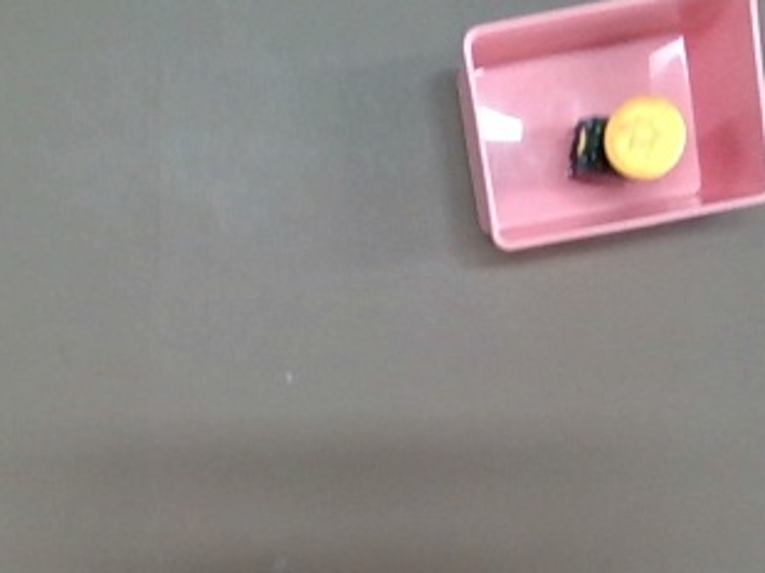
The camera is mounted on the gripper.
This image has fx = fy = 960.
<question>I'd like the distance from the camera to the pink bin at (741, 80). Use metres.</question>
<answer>0.483 metres</answer>
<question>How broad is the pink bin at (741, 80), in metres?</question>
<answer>0.148 metres</answer>
